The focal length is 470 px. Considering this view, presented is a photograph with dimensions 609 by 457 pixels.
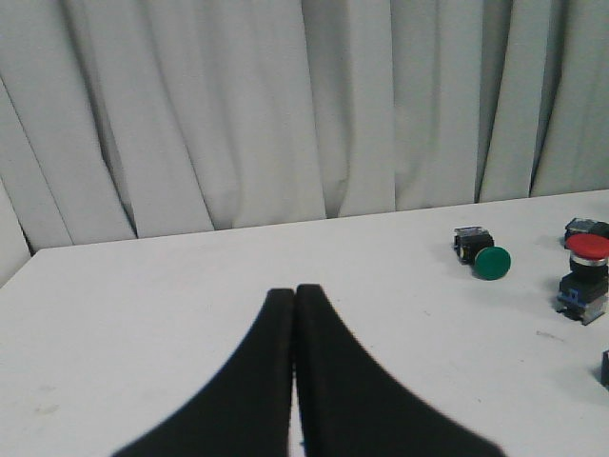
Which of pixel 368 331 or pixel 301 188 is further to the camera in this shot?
pixel 301 188

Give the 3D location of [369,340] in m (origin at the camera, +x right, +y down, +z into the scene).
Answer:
(0.063, 0.129, 0.453)

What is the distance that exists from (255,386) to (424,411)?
0.03 metres

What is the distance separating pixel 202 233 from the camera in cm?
69.1

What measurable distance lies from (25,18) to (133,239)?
316 mm

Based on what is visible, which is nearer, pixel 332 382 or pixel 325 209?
pixel 332 382

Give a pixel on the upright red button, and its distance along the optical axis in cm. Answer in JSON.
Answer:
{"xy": [585, 280], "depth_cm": 42.0}

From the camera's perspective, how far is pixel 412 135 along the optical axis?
64.4 centimetres

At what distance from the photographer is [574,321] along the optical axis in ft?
1.48

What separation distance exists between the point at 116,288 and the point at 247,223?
0.20 metres

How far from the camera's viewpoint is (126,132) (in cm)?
61.0

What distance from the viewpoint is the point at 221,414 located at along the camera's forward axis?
0.07 metres

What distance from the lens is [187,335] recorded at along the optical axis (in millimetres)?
481

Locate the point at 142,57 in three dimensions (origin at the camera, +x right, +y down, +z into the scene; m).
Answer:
(-0.199, -0.183, 0.574)

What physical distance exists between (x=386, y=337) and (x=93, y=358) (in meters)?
0.29

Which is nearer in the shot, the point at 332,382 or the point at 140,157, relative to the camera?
the point at 332,382

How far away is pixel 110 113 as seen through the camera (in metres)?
0.60

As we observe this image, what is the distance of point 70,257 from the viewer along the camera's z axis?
26.20 inches
